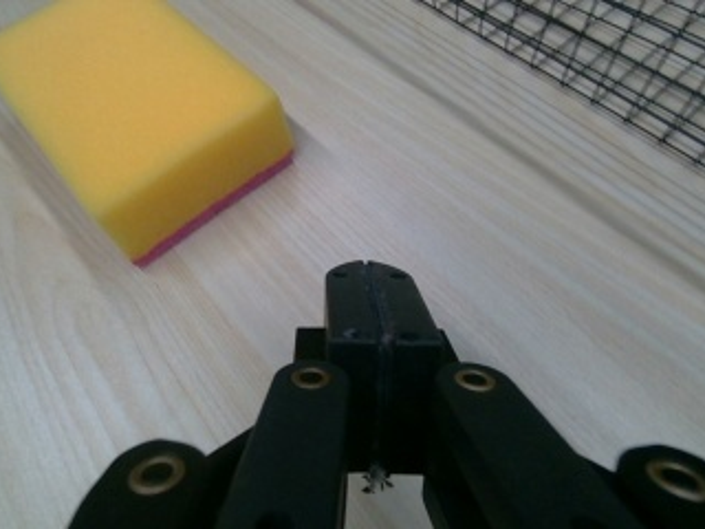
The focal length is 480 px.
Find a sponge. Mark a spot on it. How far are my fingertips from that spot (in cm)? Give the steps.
Where the fingertips would meet: at (354, 292), depth ≈ 11.2 cm
Sponge: at (139, 104), depth ≈ 15.5 cm
Forward = object depth - fingertip depth = 15.5 - 11.2 = 4.3 cm
Right of the fingertips ≈ -6.6 cm
Down from the fingertips ≈ -5.8 cm
Straight-line distance = √(forward² + right² + down²) = √(4.3² + (-6.6)² + (-5.8)²) = 9.8 cm
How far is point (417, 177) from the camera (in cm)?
16.6
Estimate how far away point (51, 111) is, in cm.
15.9
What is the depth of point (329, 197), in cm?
16.6
